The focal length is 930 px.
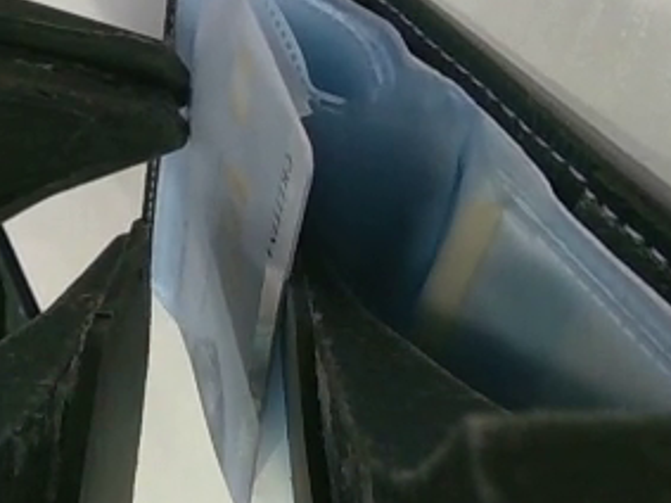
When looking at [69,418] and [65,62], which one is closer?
[69,418]

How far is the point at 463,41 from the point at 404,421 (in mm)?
48

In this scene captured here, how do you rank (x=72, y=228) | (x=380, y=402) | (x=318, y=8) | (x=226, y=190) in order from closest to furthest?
(x=380, y=402), (x=318, y=8), (x=226, y=190), (x=72, y=228)

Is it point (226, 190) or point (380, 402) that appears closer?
point (380, 402)

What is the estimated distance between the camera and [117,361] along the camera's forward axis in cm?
10.9

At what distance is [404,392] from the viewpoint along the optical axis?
0.285ft

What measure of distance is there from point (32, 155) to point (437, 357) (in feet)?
0.262

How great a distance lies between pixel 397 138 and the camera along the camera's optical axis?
11.8 centimetres

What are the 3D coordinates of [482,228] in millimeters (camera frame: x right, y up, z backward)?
(17, 3, -109)

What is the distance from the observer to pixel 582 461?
0.115 feet

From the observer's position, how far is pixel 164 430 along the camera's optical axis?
0.253m

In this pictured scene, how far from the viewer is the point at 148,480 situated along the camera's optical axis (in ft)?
0.929

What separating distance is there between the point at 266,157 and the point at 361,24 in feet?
0.083

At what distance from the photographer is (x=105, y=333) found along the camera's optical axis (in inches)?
4.01

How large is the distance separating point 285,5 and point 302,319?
0.045 meters

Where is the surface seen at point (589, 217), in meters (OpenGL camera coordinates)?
(0.026, 0.004, -0.098)

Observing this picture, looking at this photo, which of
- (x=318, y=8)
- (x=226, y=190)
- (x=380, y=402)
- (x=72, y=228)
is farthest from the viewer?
(x=72, y=228)

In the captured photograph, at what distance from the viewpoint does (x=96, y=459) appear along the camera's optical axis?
0.098 metres

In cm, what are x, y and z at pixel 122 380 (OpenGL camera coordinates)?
(-2.6, -1.6, -11.4)

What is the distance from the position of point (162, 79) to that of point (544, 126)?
0.260 ft

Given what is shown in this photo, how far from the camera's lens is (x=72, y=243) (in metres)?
0.292

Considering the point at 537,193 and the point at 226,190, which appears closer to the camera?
the point at 537,193

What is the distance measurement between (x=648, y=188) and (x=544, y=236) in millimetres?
13
